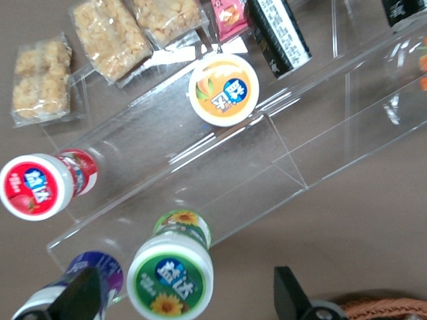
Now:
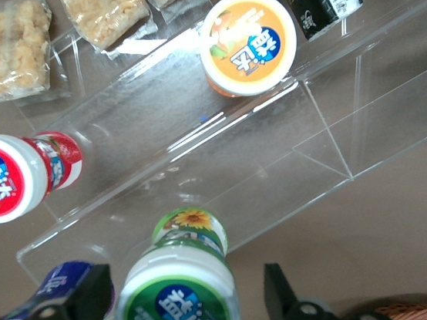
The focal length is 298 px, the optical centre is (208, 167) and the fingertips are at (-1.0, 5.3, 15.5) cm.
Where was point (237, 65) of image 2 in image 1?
[216, 105]
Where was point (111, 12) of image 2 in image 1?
[121, 53]
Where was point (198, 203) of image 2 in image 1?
[189, 207]
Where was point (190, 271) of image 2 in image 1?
[179, 250]
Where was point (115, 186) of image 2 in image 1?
[124, 193]
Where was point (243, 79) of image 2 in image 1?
[220, 115]
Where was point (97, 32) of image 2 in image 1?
[110, 68]
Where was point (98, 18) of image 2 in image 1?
[111, 57]
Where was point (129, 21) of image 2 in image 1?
[135, 59]
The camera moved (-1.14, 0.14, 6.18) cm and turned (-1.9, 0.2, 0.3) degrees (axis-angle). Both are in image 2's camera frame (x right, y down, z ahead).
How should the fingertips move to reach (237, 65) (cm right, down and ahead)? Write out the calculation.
Same point in image 1: (216, 105)
Lens distortion: small
Without the rotation = (216, 105) rotated by (1.9, -0.2, -0.3) degrees = (215, 95)
Parallax in y = 95 - 65 = 30 px
Pixels from centre = 95 - 167 = -72 px
Depth = (focal length * move down - pixels from centre * move ahead) / parallax = (298 * 0.14 - (-72) * 6.18) / 30 = (41.72 - (-444.96)) / 30 = 486.68 / 30 = 16.2 cm
Right of the camera = (x - centre x) * depth / focal length = (237 - 208) * 16.2 / 298 = 1.6 cm
Down from the camera = (y - centre y) * depth / focal length = (65 - 167) * 16.2 / 298 = -5.5 cm
Offset = (right, down, depth) - fingertips = (1.6, -5.5, 16.2) - (-1.0, 5.3, 15.5) = (2.6, -10.8, 0.7) cm
Between the fingers? no
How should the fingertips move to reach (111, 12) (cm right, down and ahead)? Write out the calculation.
Same point in image 1: (121, 53)
Lens distortion: small
Without the rotation = (121, 53) rotated by (1.9, -0.2, -0.3) degrees = (118, 42)
Parallax in y = 42 - 12 = 30 px
Pixels from centre = 42 - 167 = -125 px
Depth = (focal length * move down - pixels from centre * move ahead) / parallax = (298 * 0.14 - (-125) * 6.18) / 30 = (41.72 - (-772.5)) / 30 = 814.22 / 30 = 27.1 cm
Right of the camera: about -8.9 cm
Down from the camera: about -14.3 cm
Offset = (right, down, depth) - fingertips = (-8.9, -14.3, 27.1) - (-1.0, 5.3, 15.5) = (-7.9, -19.6, 11.6) cm
Between the fingers? no
